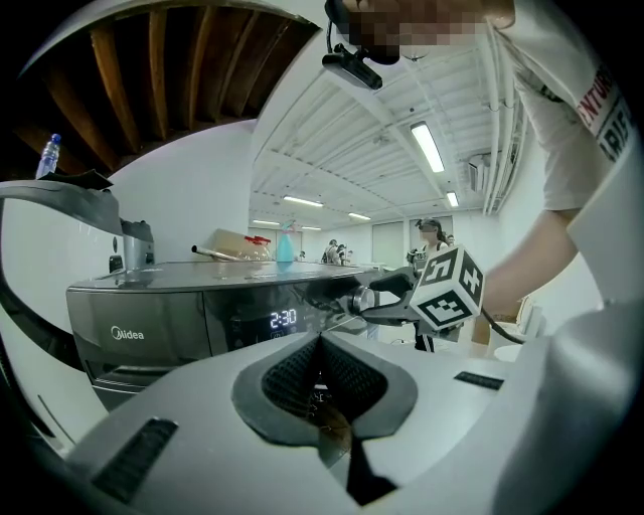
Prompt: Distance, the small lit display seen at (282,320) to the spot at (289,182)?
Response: approximately 382 cm

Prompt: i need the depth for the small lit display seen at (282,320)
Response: approximately 20 cm

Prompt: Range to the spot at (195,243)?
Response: approximately 122 cm

